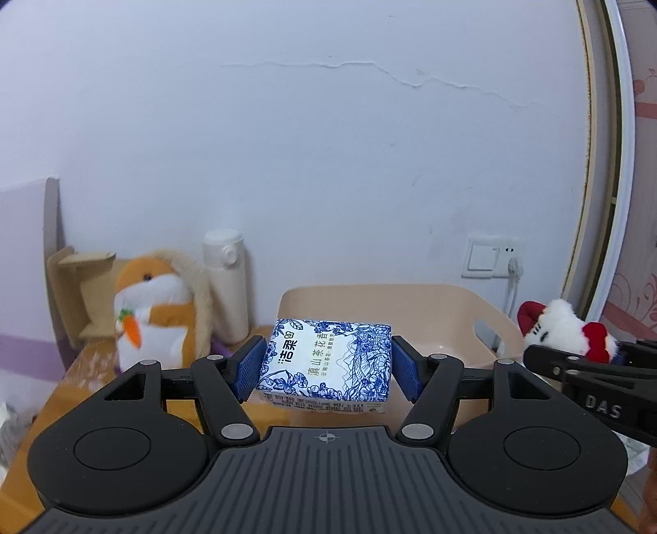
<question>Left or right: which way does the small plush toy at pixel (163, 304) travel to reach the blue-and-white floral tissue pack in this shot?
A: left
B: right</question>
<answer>B</answer>
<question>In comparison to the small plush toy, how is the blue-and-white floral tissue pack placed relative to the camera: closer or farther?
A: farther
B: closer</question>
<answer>B</answer>
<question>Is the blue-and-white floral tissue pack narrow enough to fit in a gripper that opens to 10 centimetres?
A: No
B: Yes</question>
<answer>B</answer>
